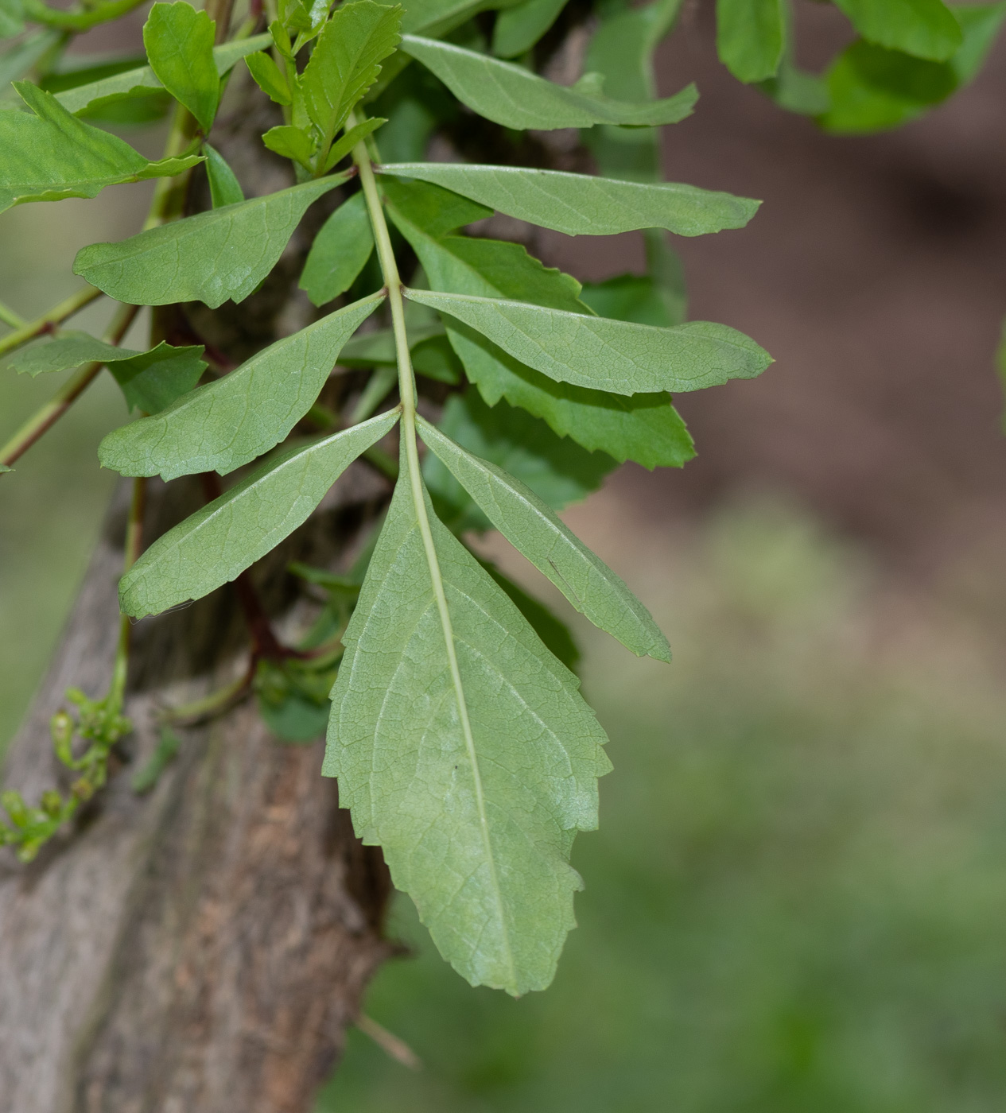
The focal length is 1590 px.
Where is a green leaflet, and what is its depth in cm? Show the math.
Pixel: (464, 756)
Edge pixels: (402, 471), (522, 992)
Apparent size = √((522 − 402)² + (992 − 471)²) = 535 px
Real size ≈ 5.0 cm
Depth = focal length × real size / apparent size = 1590 × 5.0 / 535 = 14.9 cm
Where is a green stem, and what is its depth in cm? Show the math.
Pixel: (413, 475)
Edge pixels: (353, 114), (500, 915)
Apparent size = √((500 − 353)² + (915 − 114)²) = 814 px
Real size ≈ 8.0 cm
Depth = focal length × real size / apparent size = 1590 × 8.0 / 814 = 15.6 cm
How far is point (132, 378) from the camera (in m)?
0.162
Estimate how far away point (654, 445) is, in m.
0.165
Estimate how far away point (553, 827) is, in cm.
14.7
